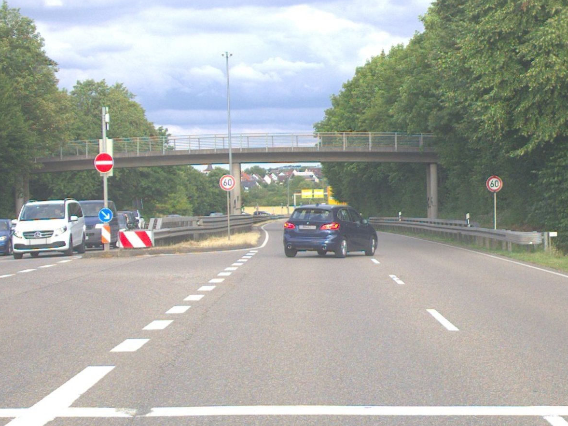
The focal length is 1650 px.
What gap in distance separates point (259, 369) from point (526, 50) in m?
40.8

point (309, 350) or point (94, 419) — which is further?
point (309, 350)

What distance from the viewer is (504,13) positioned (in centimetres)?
5459

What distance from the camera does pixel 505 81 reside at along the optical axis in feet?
178

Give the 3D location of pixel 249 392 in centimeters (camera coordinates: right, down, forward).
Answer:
(-27, 143, 1324)

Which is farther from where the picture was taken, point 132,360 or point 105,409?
point 132,360

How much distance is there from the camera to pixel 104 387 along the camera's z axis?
45.0ft

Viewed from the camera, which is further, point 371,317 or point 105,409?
point 371,317

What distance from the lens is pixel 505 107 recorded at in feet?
177

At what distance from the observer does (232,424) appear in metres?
11.3

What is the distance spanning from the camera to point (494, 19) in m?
54.9

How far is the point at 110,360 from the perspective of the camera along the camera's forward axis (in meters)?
16.2

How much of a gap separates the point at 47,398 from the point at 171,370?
89.8 inches

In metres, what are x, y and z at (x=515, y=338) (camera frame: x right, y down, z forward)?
(2.63, 1.41, 18.66)

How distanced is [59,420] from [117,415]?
472 millimetres

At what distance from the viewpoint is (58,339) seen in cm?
1860

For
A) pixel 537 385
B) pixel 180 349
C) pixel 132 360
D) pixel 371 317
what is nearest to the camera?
pixel 537 385

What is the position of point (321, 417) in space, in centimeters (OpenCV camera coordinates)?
(27, 143, 1163)

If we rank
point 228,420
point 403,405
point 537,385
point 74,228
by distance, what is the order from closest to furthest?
point 228,420, point 403,405, point 537,385, point 74,228

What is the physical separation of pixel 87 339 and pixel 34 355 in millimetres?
1962

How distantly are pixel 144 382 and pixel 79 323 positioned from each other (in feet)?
23.7

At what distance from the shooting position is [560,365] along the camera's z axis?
15.6 m

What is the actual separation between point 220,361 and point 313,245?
103 ft
